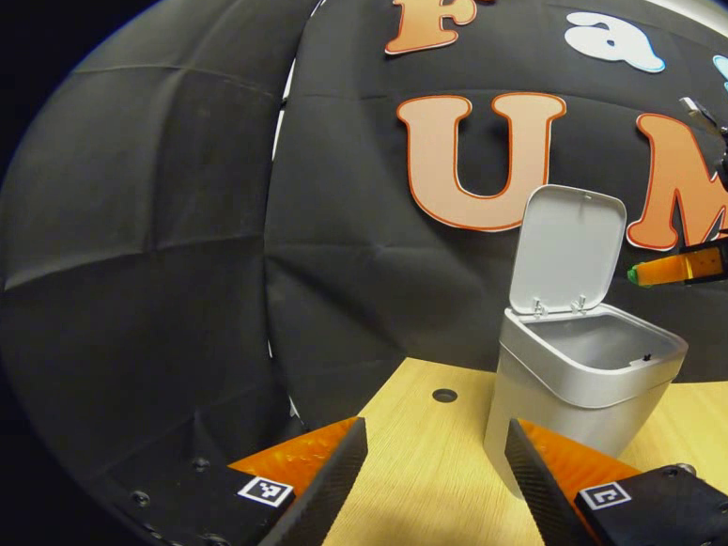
Camera distance of point (503, 264), in millimeters? Roughly is fine.
620 mm.
What distance separates point (335, 443) from the camera, in millimeters? Roughly is fine.
115 mm.
Need the closer of point (431, 106) and point (624, 405) to the camera.
Point (624, 405).
I'm trying to figure out if point (507, 101) or point (415, 157) is closer to the camera. Which?
Point (507, 101).
What is the true 3D distance from point (507, 101) to point (537, 320), in millimeters? Roughly is fine.
493 mm.
distance from camera to point (537, 320), in millimeters? Roughly is fine.
415 mm.
Please compute the straight-line distance between point (431, 106) and point (503, 264). Measure in millimeters. Roughly is fine.
442 mm.
